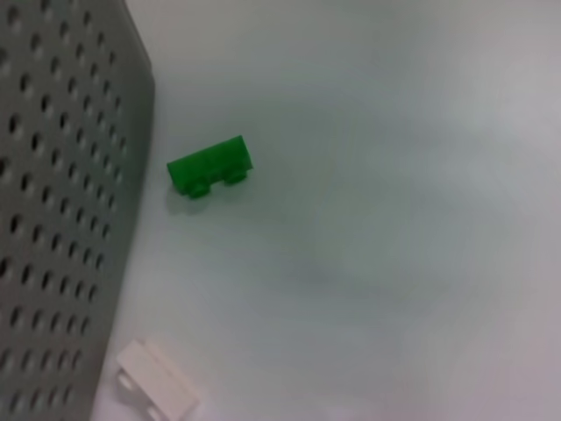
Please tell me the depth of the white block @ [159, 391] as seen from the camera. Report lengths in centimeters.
Approx. 18.7 centimetres.
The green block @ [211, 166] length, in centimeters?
Approx. 3.2 centimetres.
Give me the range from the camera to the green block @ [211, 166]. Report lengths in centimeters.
Approx. 20.5 centimetres.
